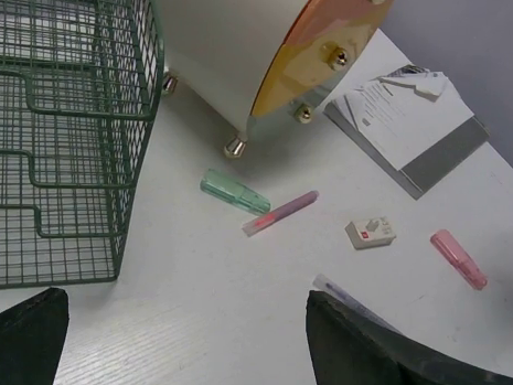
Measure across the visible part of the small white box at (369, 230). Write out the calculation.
Physical size: about 3.3 cm
Edge pixels: (368, 220), (372, 246)
Size in pixels = sqrt((372 - 368)^2 + (246 - 220)^2) = 26 px
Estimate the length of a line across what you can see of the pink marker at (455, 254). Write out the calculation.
Physical size: about 8.6 cm
Edge pixels: (436, 233), (485, 286)
Size in pixels = sqrt((485 - 436)^2 + (286 - 233)^2) = 72 px
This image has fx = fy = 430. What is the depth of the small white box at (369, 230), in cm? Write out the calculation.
Distance = focal length * physical size / size in pixels = 430 * 3.3 / 26 = 54.6 cm
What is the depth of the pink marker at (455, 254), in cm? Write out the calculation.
Distance = focal length * physical size / size in pixels = 430 * 8.6 / 72 = 51.4 cm
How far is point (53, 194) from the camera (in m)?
0.442
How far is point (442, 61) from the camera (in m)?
0.771
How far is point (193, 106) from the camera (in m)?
0.563
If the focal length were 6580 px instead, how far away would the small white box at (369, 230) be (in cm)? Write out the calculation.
Distance = focal length * physical size / size in pixels = 6580 * 3.3 / 26 = 835.2 cm
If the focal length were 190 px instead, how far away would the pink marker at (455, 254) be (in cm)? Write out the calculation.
Distance = focal length * physical size / size in pixels = 190 * 8.6 / 72 = 22.7 cm
